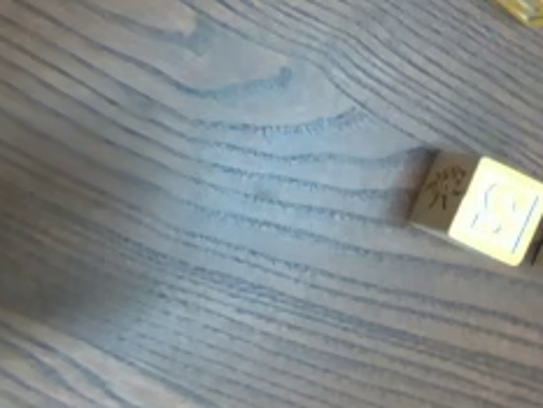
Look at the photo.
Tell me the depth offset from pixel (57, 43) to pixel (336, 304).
about 4.1 cm
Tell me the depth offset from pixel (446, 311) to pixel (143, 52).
about -4.5 cm
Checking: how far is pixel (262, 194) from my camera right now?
about 28.1 cm
